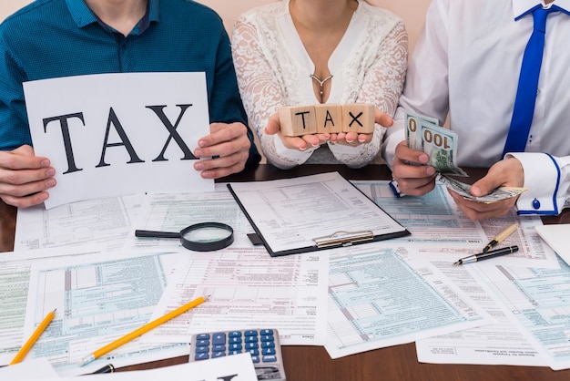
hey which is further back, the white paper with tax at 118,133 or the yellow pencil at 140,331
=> The white paper with tax.
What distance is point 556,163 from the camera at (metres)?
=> Approx. 1.4 metres.
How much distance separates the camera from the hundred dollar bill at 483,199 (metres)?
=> Approx. 1.2 metres.
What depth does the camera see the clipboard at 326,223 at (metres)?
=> Approx. 1.3 metres.
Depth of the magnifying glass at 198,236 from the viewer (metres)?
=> Approx. 1.3 metres.
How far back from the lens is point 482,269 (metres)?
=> Approx. 1.2 metres.
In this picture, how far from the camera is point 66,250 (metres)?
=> Approx. 1.2 metres.
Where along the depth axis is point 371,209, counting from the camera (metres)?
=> Approx. 1.3 metres.
